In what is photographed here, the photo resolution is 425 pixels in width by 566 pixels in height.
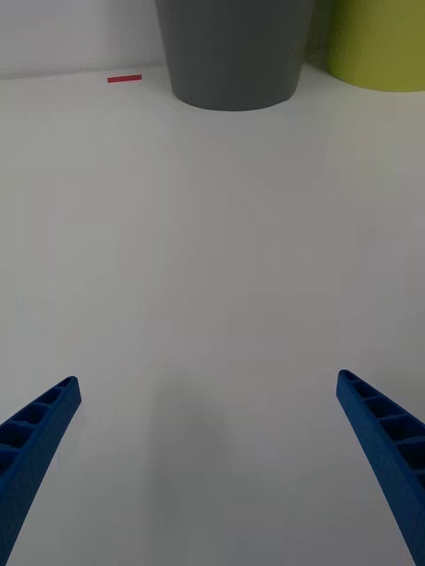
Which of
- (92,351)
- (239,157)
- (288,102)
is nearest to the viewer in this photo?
(92,351)

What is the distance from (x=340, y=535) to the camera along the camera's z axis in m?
0.131

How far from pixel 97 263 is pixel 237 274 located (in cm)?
9.3

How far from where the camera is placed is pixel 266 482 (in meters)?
0.143

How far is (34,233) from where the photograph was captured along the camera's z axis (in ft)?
0.835

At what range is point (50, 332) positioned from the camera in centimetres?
19.5

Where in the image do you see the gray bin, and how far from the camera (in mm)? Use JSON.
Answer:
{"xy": [235, 48], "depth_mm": 337}

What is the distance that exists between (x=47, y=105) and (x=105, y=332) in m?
0.351

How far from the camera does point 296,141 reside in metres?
0.335

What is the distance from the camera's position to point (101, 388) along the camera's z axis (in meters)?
0.173

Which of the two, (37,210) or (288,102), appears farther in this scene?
(288,102)

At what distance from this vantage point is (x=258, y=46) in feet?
1.106

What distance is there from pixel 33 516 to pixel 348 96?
1.542ft

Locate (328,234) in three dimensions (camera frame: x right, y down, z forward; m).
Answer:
(0.083, -0.035, 0.244)

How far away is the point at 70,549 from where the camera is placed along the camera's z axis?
130 mm

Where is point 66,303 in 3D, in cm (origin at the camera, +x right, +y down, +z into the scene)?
(-8.7, 1.1, 20.9)

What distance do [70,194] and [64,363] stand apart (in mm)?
161

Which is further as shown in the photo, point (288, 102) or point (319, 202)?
point (288, 102)
